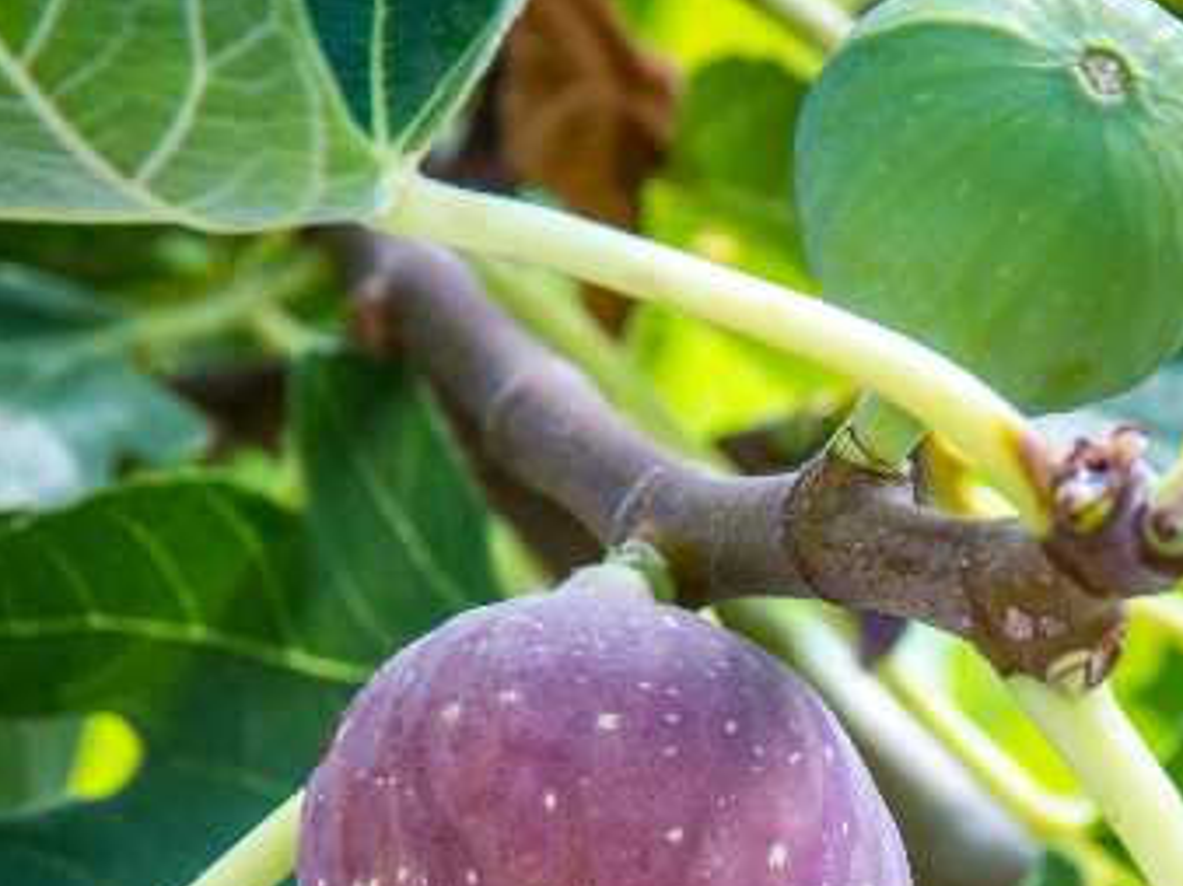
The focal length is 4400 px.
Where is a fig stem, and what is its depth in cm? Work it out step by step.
Location: (733, 309)
Edges: (397, 183), (1034, 450)
Size in the image = sqrt((1034 - 397)**2 + (450 - 183)**2) = 691 px
Physical size ~ 5.4 cm
Distance = focal length * physical size / size in the image = 4400 * 5.4 / 691 = 34.4 cm
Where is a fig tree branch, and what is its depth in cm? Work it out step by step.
Location: (708, 506)
Edges: (358, 323), (1107, 660)
Size in the image = sqrt((1107 - 358)**2 + (660 - 323)**2) = 821 px
Physical size ~ 7.0 cm
Distance = focal length * physical size / size in the image = 4400 * 7.0 / 821 = 37.5 cm
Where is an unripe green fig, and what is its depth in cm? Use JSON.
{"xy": [1027, 176], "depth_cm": 34.4}
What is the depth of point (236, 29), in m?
0.334
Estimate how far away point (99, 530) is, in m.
0.494
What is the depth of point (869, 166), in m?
0.349
